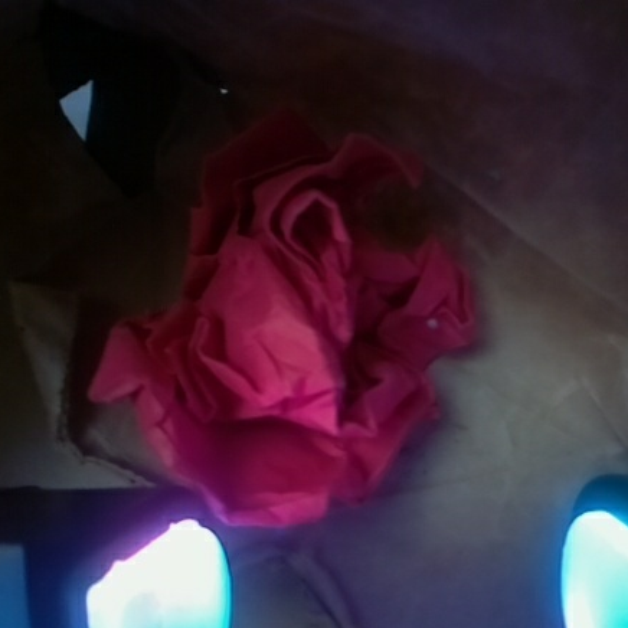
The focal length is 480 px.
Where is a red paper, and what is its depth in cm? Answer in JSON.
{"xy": [280, 389], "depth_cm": 6.0}
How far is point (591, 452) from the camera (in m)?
0.100
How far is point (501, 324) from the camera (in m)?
0.106
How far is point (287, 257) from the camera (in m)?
0.064
